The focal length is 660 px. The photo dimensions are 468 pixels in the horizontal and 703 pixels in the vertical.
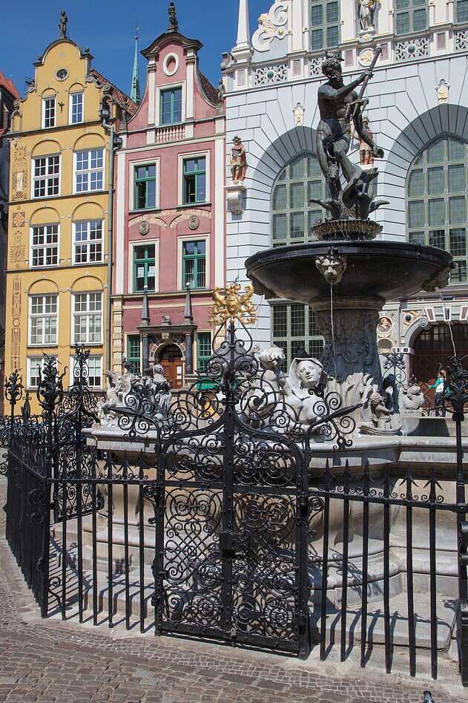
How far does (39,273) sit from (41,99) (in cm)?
907

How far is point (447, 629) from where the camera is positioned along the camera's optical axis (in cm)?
519

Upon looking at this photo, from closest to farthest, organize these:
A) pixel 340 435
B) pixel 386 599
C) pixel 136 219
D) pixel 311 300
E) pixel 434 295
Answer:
pixel 386 599 < pixel 340 435 < pixel 311 300 < pixel 434 295 < pixel 136 219

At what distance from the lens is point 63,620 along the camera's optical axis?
596 cm

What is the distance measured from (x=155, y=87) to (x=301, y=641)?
30.4 m

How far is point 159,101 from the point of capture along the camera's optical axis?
3122 cm

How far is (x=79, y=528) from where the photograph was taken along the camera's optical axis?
19.5 feet

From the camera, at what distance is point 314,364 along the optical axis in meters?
6.88

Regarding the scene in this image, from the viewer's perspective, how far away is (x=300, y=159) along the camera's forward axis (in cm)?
2810

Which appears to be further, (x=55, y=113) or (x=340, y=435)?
(x=55, y=113)

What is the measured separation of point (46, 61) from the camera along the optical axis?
34.2 m

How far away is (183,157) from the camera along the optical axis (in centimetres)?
3029

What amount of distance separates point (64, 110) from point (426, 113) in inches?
709

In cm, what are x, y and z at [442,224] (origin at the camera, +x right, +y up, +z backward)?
(825, 502, -2603)

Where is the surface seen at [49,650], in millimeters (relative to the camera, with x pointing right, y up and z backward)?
(-1488, -2408, -5323)

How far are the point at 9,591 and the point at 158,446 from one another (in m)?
2.79

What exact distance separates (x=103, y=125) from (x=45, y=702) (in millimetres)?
31165

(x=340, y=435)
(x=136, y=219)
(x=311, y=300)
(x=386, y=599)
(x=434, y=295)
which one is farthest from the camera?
(x=136, y=219)

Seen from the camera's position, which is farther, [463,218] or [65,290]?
[65,290]

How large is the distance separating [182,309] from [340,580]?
24.5 m

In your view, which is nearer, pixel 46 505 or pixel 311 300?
pixel 46 505

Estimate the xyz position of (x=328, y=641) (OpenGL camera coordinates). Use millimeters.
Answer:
(764, -2350, -5347)

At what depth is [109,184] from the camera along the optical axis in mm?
31755
